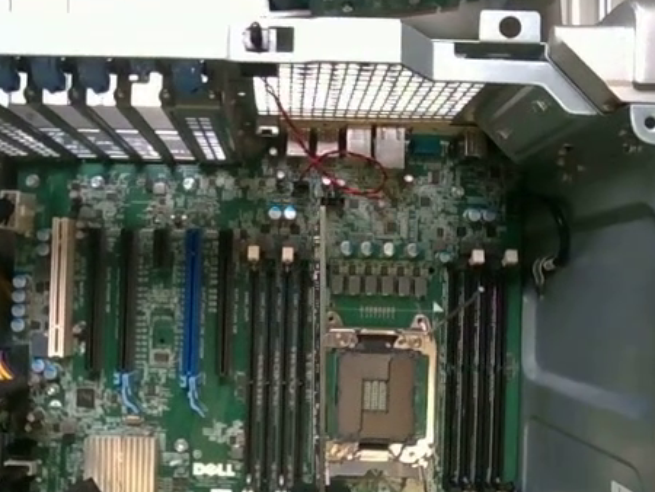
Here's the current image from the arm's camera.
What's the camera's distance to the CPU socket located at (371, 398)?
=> About 358 millimeters
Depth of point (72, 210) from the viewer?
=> About 354 millimeters
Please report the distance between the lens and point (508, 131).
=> About 305 millimeters
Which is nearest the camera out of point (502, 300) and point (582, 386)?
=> Point (582, 386)
